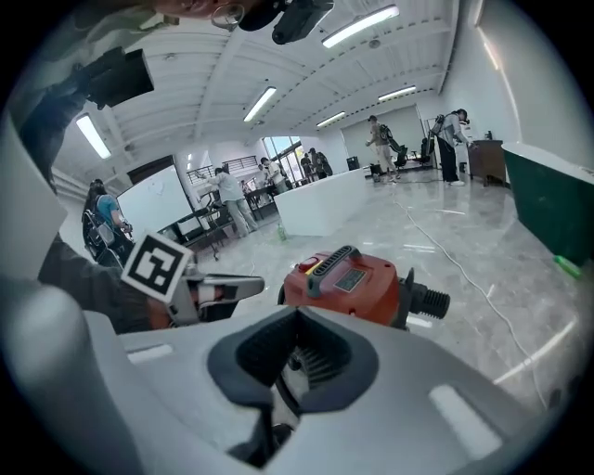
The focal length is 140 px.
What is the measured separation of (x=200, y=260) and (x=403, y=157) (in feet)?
23.387

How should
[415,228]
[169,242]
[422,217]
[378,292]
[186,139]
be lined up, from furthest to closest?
[186,139] > [422,217] > [415,228] > [378,292] > [169,242]

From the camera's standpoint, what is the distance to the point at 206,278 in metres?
0.161

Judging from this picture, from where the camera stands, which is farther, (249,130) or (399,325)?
(249,130)

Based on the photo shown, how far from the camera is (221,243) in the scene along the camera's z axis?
115.91 inches

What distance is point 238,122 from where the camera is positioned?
3099 millimetres

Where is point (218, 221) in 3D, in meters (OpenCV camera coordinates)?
(-2.258, -0.399, 3.574)

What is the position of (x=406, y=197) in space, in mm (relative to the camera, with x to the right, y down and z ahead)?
(1680, -599, 1817)

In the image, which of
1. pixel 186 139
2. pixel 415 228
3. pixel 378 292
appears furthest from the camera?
pixel 186 139

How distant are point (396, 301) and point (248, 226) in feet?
10.299

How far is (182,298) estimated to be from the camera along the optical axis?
0.121m

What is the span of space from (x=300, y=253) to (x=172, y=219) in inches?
83.18

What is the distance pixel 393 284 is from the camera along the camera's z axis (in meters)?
0.204

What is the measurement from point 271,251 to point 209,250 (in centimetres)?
216.7

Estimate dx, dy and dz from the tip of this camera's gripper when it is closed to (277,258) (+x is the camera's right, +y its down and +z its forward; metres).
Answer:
(-0.225, 0.187, 1.327)

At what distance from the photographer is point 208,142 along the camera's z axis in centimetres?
294.6

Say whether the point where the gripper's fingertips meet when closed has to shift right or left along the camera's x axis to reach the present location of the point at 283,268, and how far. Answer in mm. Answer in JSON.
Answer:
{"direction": "left", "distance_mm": 132}

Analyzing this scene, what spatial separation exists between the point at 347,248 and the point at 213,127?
4440 millimetres

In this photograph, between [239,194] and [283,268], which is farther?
[239,194]

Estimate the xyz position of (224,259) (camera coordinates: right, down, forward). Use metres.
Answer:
(-1.153, 0.367, 1.973)

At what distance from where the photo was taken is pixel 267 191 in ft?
13.256

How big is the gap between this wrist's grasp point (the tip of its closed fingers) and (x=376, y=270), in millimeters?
207

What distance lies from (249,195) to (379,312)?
3928mm

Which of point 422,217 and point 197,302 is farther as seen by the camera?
point 422,217

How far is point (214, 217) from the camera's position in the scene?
351.5 centimetres

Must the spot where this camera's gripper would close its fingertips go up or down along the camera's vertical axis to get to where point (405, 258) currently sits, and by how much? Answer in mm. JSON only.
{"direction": "down", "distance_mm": 97}

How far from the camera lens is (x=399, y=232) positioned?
1.067m
